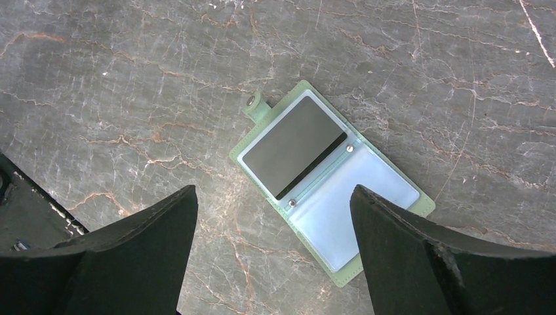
Prompt: Distance of the card holder seen at (x=331, y=180) relative to the dark card seen at (x=295, y=146) (inches)? Round it. Format: JSON
Response: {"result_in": 2}

Prompt: Is the surface at (x=76, y=56) more remote from the camera than the card holder seen at (x=331, y=180)? Format: JSON
Response: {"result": true}

Prompt: is the dark card seen at (x=295, y=146) further away than 7.5 inches from cam
Format: JSON
Response: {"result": true}

Prompt: how far away is the surface at (x=451, y=79) from the surface at (x=40, y=44)
Use inches. Round it. Format: JSON
Response: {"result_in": 19}

Prompt: How far into the scene is the surface at (x=324, y=126), counting from the camera (inches)? Round it. Format: JSON
Response: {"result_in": 10}

Prompt: quick q: the surface at (x=71, y=52) under 8 inches from the cam? Format: JSON
Response: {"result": false}

Prompt: How much distance lies between the surface at (x=71, y=52) and the surface at (x=240, y=220), point to point (inches)? Round it. Format: JSON
Response: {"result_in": 12}

Prompt: Need the closer of the surface at (x=40, y=44) and the surface at (x=451, y=79) to the camera. Format: JSON
Response: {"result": "surface at (x=451, y=79)"}

